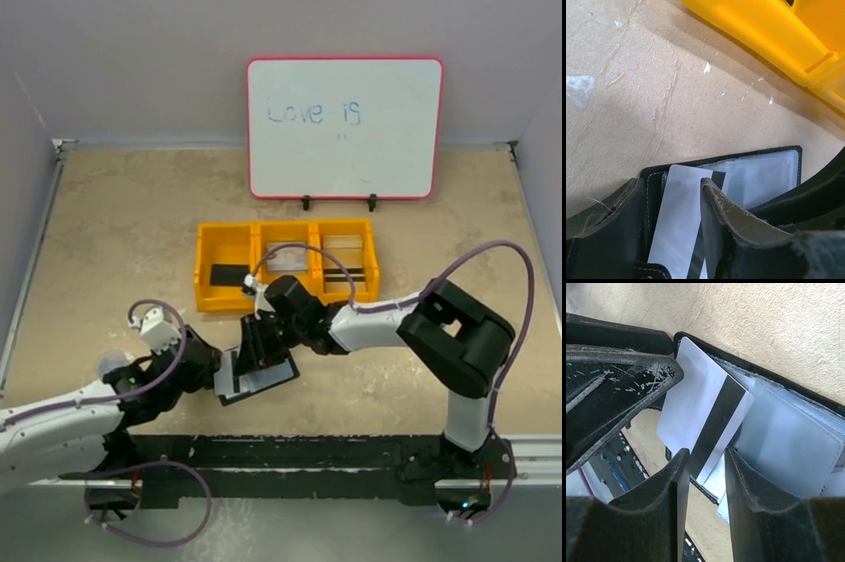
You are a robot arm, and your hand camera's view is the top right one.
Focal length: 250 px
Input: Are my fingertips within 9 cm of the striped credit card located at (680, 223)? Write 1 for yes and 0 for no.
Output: 1
